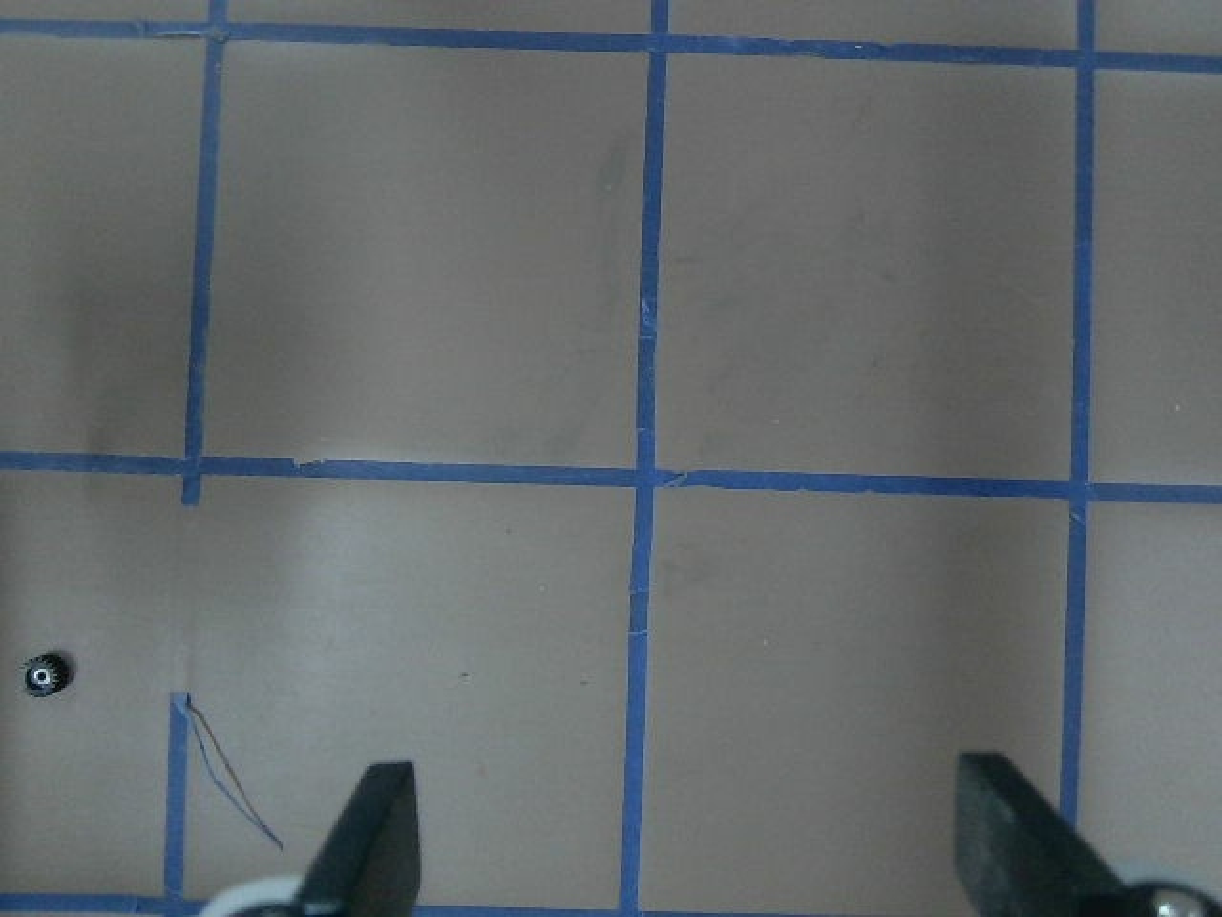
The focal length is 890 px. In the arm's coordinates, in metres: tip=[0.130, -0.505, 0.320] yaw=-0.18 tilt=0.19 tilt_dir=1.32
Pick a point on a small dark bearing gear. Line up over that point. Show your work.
Small dark bearing gear: pixel (48, 673)
Where the gripper would land: (632, 614)
Offset right in the image ≈ -0.313 m
Offset up in the image ≈ -0.026 m
Image right, in the arm's axes = (cos(yaw), sin(yaw)) = (cos(-0.18), sin(-0.18)) = (0.984, -0.179)
Image up, in the arm's axes = (-sin(yaw), cos(yaw)) = (0.179, 0.984)
Move = offset right * image right + offset up * image up = -0.313 * (0.984, -0.179) + (-0.026) * (0.179, 0.984) = (-0.313, 0.030) m
Target = tip + move = (0.130, -0.505) + (-0.313, 0.030) = (-0.183, -0.475) m
Length of the move = sqrt((-0.313)^2 + 0.030^2) = 0.314 m
Lined up before moving (within 0.02 m)? 0.314 >= 0.02, so no
